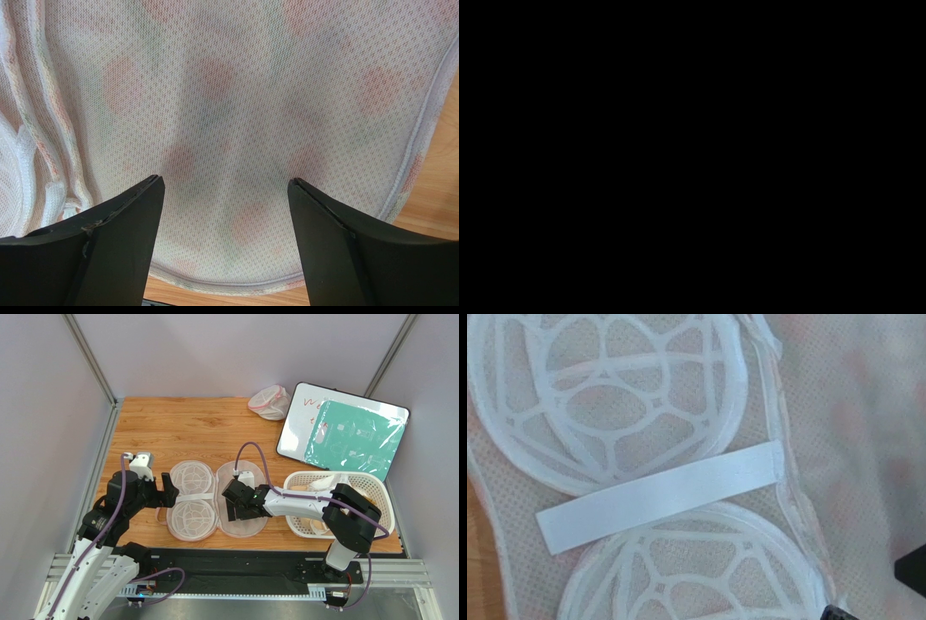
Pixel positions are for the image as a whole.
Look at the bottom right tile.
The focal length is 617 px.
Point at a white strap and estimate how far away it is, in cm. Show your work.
Location: (660, 493)
Endpoints: (542, 534), (783, 456)
Size in the image = sqrt((783 - 542)**2 + (534 - 456)**2) = 253 px
Real size ~ 14.7 cm
Depth = focal length * real size / size in the image = 617 * 14.7 / 253 = 35.8 cm
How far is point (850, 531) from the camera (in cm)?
36.9
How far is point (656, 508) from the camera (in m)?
0.343
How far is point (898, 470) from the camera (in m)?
0.381
